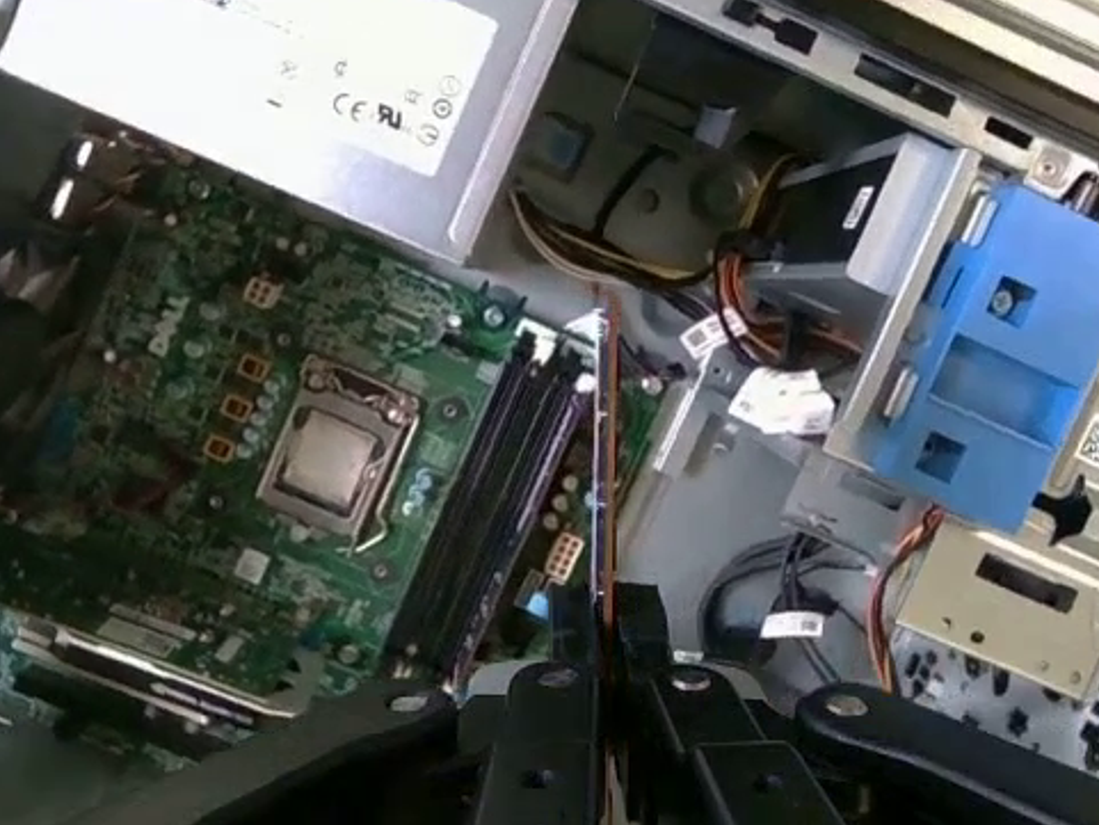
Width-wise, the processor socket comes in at 5.0 cm.
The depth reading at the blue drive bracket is 23.0 cm.
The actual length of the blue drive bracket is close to 8.1 cm.
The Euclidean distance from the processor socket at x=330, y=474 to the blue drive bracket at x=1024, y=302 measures 26.4 cm.
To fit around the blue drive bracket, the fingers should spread 4.5 cm.
